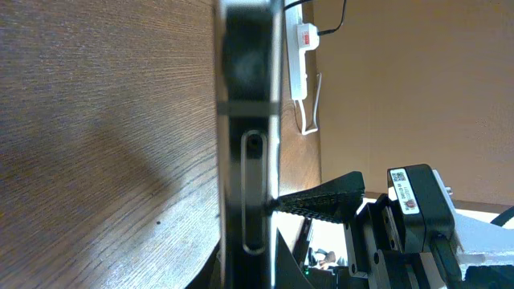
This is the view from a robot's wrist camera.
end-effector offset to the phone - left 0.1 cm, up 7.2 cm, back 1.6 cm
